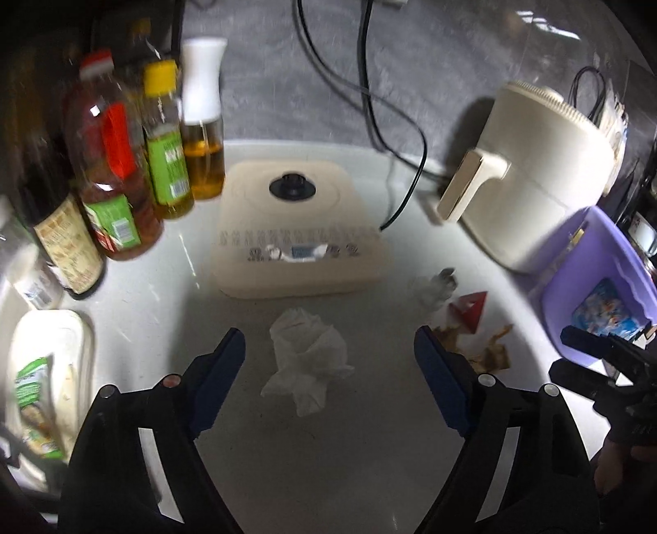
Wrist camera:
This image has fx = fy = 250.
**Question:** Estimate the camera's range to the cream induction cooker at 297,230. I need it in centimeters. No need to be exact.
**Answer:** 24 centimeters

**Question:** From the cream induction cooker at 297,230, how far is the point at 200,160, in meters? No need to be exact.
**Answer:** 0.16 meters

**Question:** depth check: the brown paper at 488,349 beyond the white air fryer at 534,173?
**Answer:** No

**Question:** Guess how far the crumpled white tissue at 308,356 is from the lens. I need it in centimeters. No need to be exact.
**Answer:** 18 centimeters

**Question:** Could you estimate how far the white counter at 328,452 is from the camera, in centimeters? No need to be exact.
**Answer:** 14 centimeters

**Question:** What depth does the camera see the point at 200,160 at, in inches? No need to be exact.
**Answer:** 10 inches

